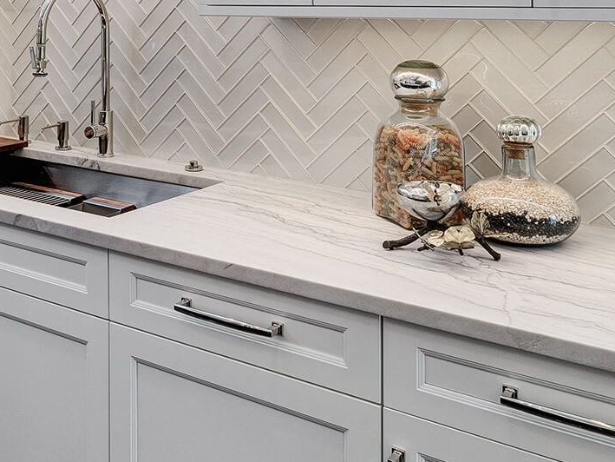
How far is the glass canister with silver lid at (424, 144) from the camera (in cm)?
187.6
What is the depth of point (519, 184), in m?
1.737
